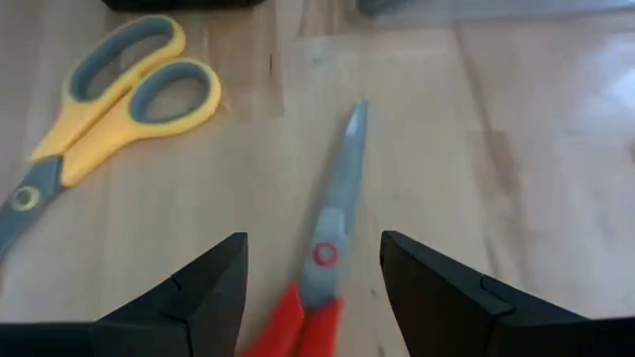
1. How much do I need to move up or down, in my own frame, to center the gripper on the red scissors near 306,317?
45 mm down
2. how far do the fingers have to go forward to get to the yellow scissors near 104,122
75 mm
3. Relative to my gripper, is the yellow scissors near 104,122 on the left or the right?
left
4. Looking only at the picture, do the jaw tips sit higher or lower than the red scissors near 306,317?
higher
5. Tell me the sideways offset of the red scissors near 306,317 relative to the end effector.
3 mm to the left
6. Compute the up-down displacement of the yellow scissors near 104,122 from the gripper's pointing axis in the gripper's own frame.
27 mm up
